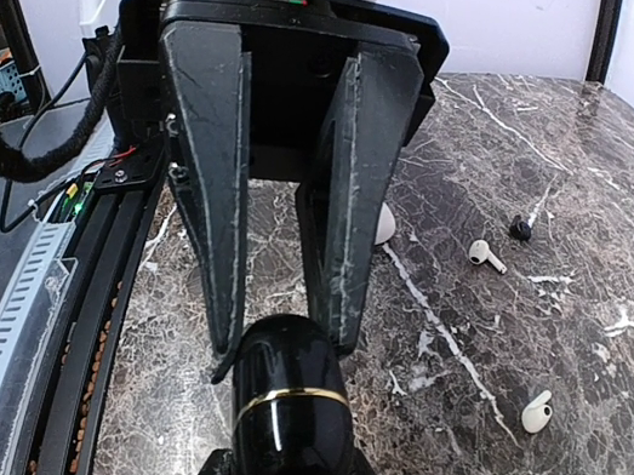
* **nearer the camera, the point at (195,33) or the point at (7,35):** the point at (195,33)
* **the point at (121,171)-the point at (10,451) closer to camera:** the point at (10,451)
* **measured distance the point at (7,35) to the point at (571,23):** 96.2 centimetres
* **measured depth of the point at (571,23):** 59.3 centimetres
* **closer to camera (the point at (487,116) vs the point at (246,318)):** the point at (246,318)
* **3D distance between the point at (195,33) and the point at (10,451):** 26.3 centimetres
